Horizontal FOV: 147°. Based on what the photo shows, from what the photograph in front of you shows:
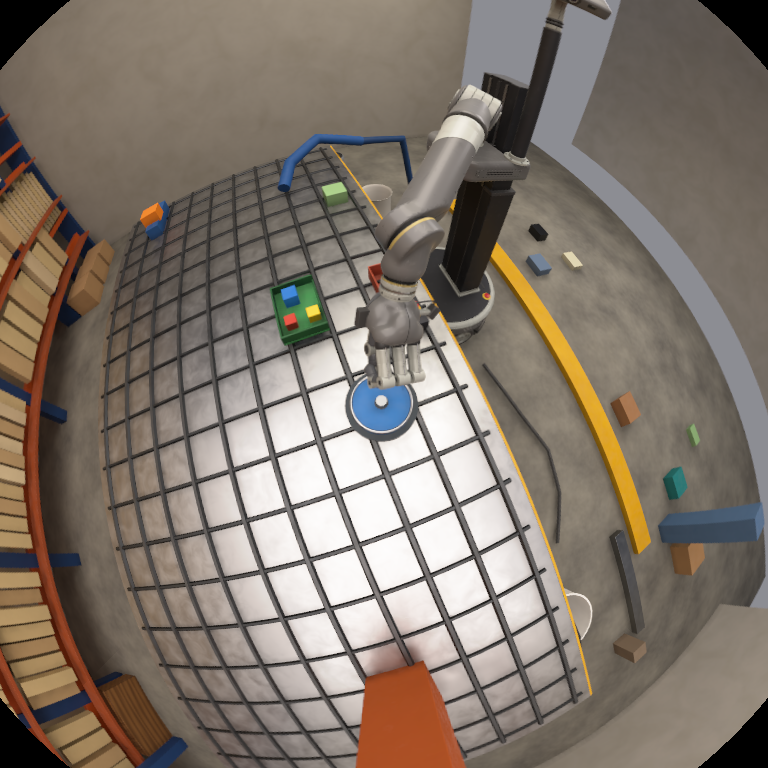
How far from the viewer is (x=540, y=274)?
1.914 metres

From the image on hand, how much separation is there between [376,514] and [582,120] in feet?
19.509

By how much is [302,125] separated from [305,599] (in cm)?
372.6

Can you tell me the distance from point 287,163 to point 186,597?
1716 millimetres

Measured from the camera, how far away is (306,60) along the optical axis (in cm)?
155.0

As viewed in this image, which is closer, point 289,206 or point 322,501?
point 322,501

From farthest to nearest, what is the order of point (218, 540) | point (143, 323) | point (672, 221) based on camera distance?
point (672, 221)
point (143, 323)
point (218, 540)

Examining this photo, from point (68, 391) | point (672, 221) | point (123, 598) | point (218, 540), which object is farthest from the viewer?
point (672, 221)

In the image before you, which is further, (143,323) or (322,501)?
(143,323)

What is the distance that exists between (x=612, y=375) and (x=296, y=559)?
6.949ft

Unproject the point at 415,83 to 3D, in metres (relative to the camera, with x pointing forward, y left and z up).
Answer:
(2.079, -0.345, 3.296)

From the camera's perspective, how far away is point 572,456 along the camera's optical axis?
146.0 centimetres

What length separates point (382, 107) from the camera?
2307 mm

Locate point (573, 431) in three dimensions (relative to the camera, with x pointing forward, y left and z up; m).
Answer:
(1.513, -1.123, -0.282)

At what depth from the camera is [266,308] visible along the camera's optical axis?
0.901 m

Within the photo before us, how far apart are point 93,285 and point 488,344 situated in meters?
3.561

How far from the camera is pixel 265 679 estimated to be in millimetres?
490

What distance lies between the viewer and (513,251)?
2.019 m

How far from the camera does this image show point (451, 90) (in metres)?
2.220

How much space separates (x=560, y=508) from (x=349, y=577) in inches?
50.00

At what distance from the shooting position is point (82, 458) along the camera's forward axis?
1400 millimetres

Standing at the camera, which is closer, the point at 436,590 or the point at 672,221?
the point at 436,590

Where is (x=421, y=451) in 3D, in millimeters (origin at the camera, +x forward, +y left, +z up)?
(741, -95, -171)
